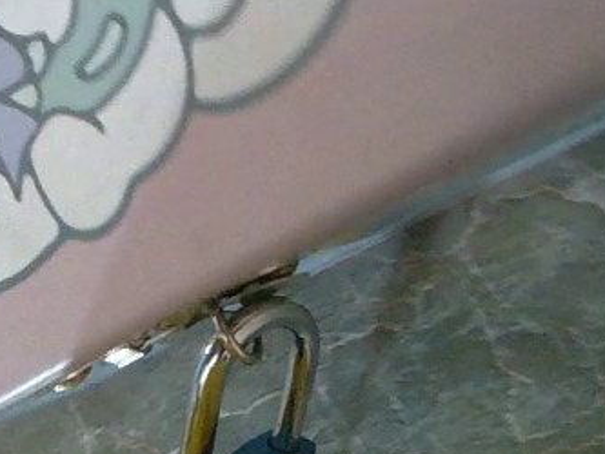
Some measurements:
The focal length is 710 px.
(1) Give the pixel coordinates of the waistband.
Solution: I don't see any waistband in this image.
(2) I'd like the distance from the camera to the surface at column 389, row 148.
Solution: About 2 in from the camera.
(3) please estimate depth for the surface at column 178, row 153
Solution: The surface at column 178, row 153 sits about 2 in away.
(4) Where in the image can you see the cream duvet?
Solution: I don't see a cream duvet.
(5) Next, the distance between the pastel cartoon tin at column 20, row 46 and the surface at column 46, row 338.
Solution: That's roughly 1 in.
